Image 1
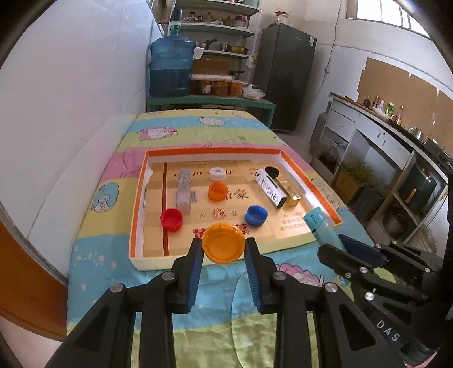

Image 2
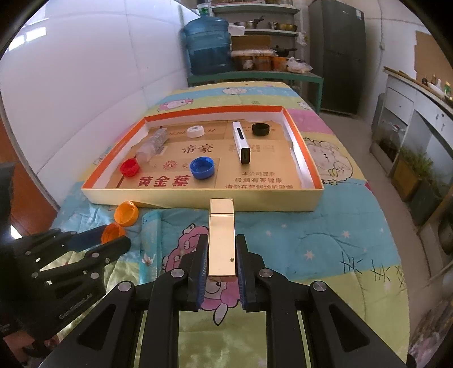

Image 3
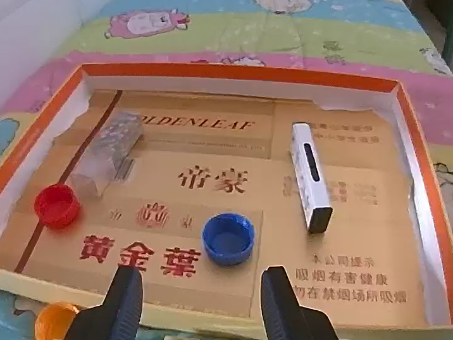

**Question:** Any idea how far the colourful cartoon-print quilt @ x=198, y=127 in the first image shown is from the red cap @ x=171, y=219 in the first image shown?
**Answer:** 37.8 cm

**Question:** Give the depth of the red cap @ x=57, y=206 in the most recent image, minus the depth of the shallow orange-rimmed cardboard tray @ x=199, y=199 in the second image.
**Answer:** 9.0 cm

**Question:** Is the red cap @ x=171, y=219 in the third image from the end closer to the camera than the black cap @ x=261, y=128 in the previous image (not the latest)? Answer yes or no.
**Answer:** Yes

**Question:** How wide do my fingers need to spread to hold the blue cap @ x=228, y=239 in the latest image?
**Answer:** 3.2 cm

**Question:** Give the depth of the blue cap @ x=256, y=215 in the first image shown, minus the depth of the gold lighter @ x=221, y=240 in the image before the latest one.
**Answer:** 14.1 cm

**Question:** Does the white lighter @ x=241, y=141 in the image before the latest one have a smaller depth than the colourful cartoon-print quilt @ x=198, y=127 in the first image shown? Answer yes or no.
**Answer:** Yes

